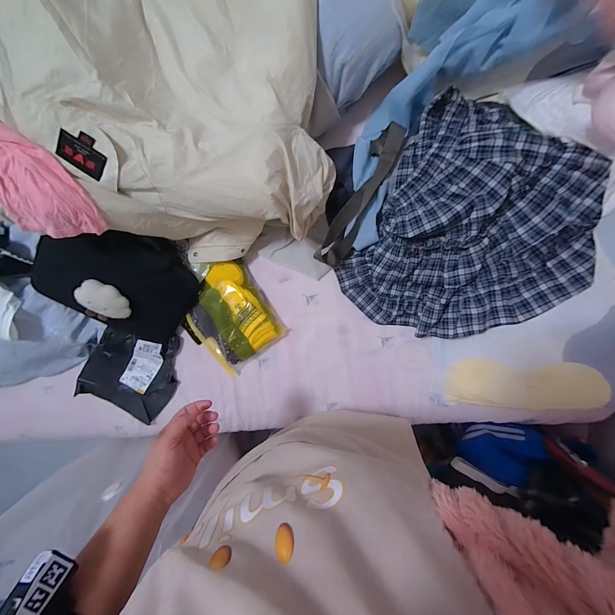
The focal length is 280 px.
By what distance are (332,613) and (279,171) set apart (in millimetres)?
530

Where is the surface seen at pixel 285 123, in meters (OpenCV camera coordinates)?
(-0.037, -0.318, 0.479)

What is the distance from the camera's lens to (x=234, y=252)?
2.157 feet

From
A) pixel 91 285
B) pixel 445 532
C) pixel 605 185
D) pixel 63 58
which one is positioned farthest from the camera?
pixel 91 285

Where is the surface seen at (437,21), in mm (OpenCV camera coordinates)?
(229, -506, 490)

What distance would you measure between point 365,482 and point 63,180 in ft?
1.976

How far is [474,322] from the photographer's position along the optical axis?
0.547 m

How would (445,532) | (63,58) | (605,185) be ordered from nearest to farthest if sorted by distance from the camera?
(445,532) → (63,58) → (605,185)

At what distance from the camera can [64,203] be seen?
44.9cm

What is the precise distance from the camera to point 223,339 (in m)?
0.700

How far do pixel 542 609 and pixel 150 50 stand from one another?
76.0 centimetres

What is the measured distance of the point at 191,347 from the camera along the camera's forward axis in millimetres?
758

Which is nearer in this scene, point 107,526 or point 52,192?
point 107,526

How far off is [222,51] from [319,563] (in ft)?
2.281

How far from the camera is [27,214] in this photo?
17.41 inches

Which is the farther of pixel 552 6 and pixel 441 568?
pixel 552 6

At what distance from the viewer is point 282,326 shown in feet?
2.326

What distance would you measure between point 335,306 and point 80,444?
906 mm

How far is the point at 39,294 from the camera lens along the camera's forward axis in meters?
0.638

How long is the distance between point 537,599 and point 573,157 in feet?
1.930

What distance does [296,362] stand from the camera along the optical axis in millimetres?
724

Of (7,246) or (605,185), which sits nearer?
(605,185)

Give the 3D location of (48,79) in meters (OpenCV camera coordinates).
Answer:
(-0.367, -0.322, 0.392)
